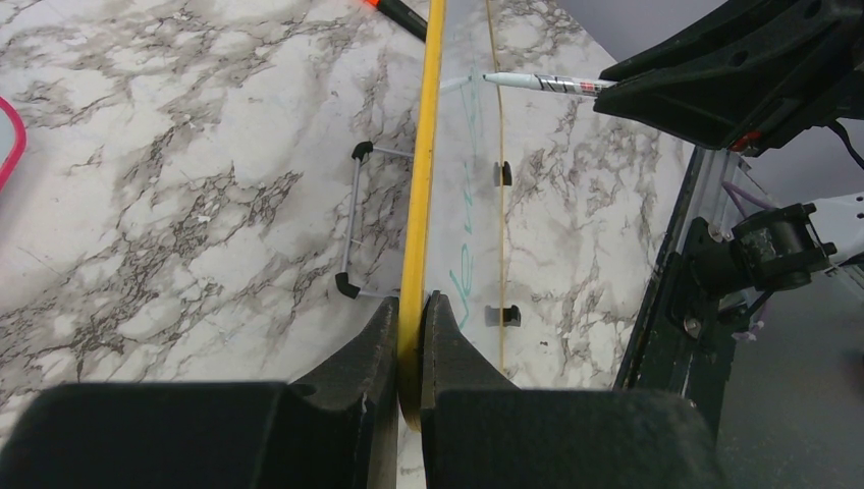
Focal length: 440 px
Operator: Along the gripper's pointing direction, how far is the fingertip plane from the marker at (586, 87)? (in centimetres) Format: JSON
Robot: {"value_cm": 17.4}
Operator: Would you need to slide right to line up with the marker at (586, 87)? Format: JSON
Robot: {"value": true}
